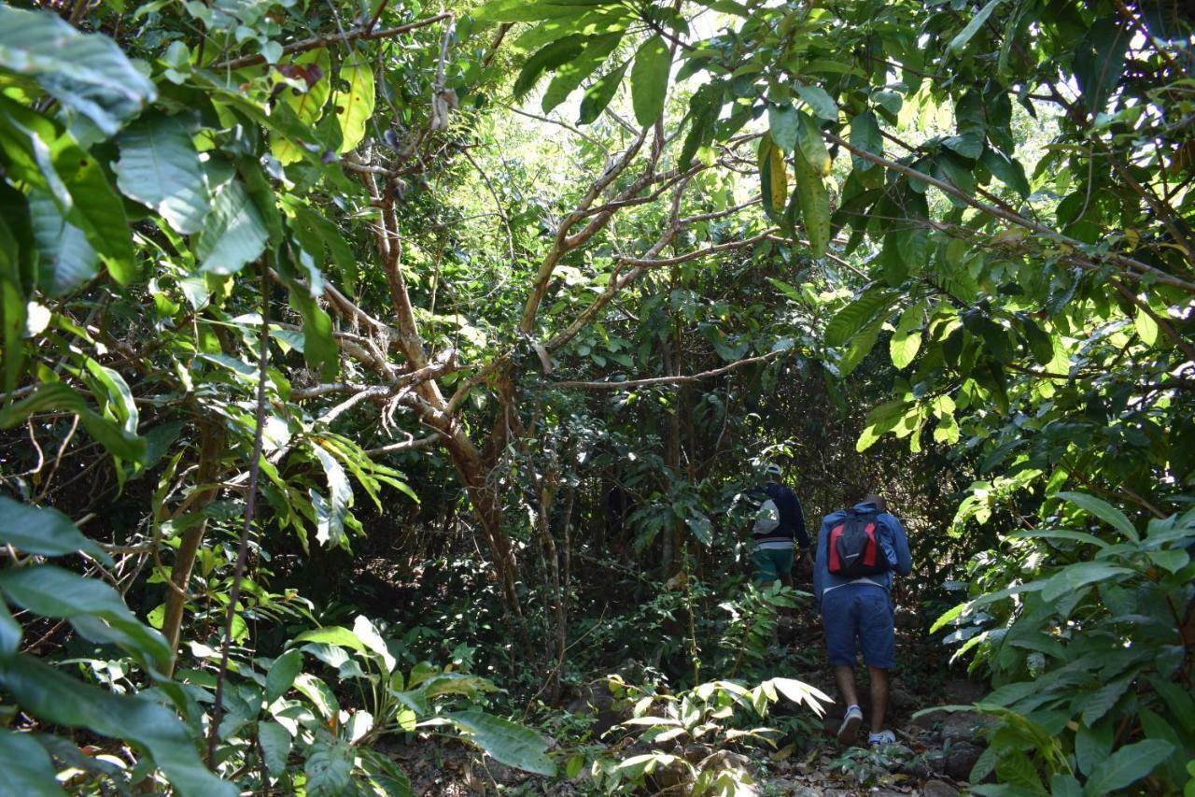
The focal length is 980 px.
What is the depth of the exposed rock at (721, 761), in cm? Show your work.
Endpoints: (701, 760), (749, 762)
Real size ~ 19.5 cm
Size in the image = sqrt((749 - 701)**2 + (762 - 760)**2) = 48 px
Distance from the camera = focal length * real size / size in the image = 980 * 19.5 / 48 = 398.1 cm
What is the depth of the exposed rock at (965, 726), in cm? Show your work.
Endpoints: (940, 725), (990, 727)
Real size ~ 29.3 cm
Size in the image = sqrt((990 - 940)**2 + (727 - 725)**2) = 50 px
Distance from the camera = focal length * real size / size in the image = 980 * 29.3 / 50 = 574.3 cm
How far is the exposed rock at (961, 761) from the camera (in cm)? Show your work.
Endpoints: (970, 742), (950, 777)
Real size ~ 21.4 cm
Size in the image = sqrt((970 - 950)**2 + (777 - 742)**2) = 40 px
Distance from the camera = focal length * real size / size in the image = 980 * 21.4 / 40 = 524.3 cm
